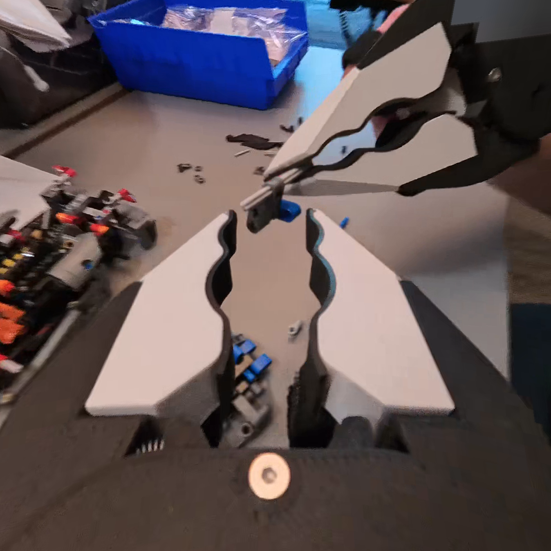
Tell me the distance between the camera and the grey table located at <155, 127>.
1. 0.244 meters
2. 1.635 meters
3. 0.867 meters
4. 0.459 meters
4
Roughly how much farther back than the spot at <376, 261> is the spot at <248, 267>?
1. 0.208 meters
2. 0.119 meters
1
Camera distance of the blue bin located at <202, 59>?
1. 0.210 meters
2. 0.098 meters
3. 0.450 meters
3
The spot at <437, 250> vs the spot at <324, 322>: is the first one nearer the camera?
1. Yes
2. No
2
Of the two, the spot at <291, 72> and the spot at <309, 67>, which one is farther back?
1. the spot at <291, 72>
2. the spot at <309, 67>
2
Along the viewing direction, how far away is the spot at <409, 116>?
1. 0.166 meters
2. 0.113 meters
1
